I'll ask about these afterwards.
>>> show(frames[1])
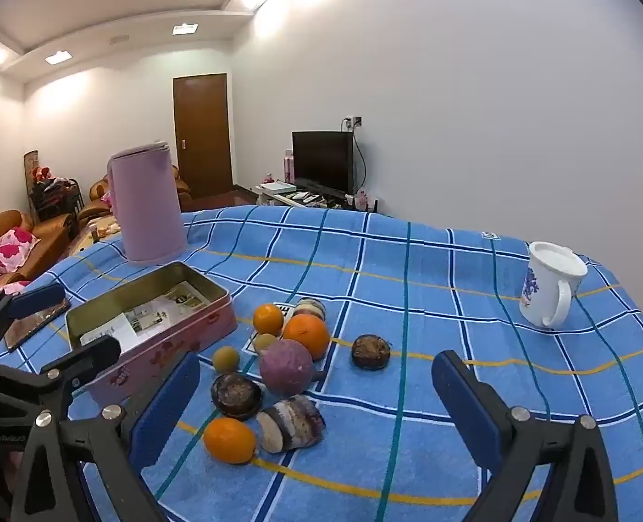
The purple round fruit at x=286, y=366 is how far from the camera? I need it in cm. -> 21
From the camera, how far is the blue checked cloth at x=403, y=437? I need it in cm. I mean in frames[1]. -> 19
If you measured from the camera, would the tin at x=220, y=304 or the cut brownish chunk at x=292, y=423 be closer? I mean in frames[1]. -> cut brownish chunk
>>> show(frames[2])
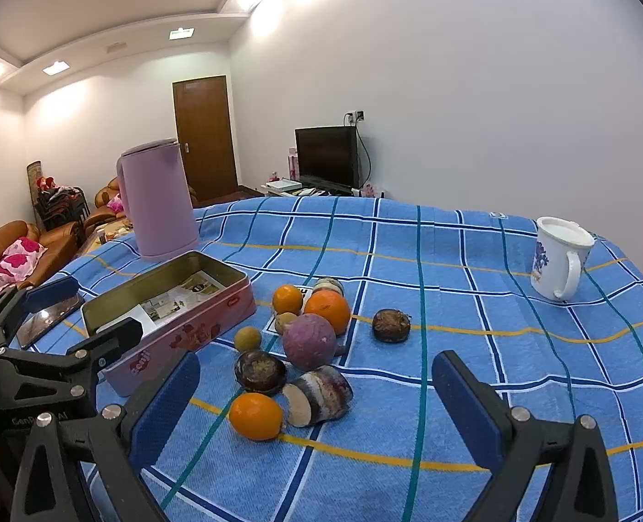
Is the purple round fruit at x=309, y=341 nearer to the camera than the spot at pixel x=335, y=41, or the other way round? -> purple round fruit at x=309, y=341
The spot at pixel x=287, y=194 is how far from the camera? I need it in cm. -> 231
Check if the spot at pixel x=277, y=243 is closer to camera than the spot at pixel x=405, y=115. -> yes
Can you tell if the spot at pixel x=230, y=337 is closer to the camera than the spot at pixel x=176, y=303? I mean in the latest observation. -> yes
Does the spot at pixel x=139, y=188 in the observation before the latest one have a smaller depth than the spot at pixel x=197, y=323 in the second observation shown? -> no
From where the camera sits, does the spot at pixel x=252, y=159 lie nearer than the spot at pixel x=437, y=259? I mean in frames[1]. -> no
